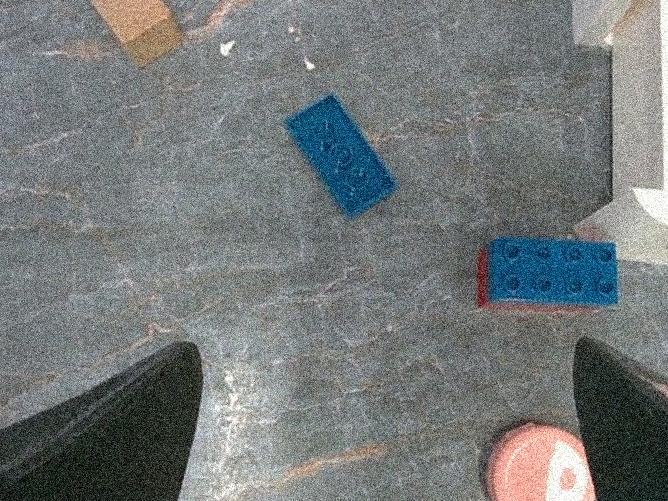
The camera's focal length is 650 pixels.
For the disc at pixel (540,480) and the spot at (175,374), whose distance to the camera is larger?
the disc at pixel (540,480)
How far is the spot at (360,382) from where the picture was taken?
34.1 cm
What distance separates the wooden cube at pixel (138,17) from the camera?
35.0 cm
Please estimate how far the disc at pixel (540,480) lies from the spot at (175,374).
24.5 cm
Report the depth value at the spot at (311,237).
35.7 cm
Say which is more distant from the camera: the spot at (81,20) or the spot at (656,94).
the spot at (81,20)
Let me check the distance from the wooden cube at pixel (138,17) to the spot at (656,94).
26.7 cm
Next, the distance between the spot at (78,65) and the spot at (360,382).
23.5 cm
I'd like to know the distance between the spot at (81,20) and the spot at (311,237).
18.0 cm
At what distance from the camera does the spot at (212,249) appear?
35.5 cm
